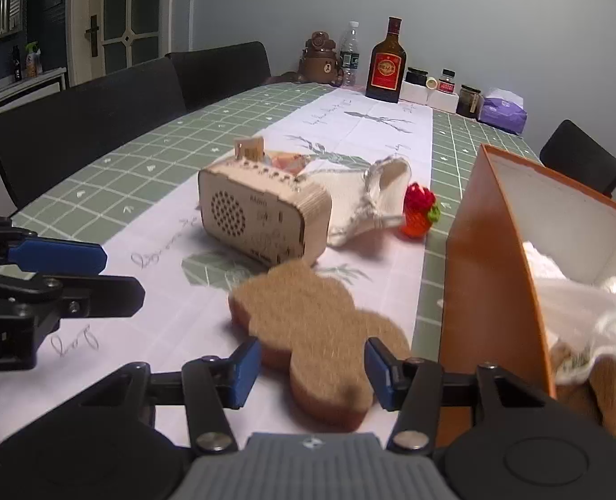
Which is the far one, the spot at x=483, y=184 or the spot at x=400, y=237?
Comparing the spot at x=400, y=237 and the spot at x=483, y=184, the more distant object is the spot at x=400, y=237.
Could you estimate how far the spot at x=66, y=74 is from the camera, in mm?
Measured from the camera, the spot at x=66, y=74 is 1287 mm away.
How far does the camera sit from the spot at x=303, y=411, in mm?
The z-distance from the camera to the spot at x=303, y=411 is 179 mm.
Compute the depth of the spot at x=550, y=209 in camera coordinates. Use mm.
Seen from the camera, the spot at x=550, y=209 lies at a depth of 274 mm.
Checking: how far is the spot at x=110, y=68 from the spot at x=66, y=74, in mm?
In the real scene, the spot at x=110, y=68 and the spot at x=66, y=74 are separated by 289 mm, point to point.
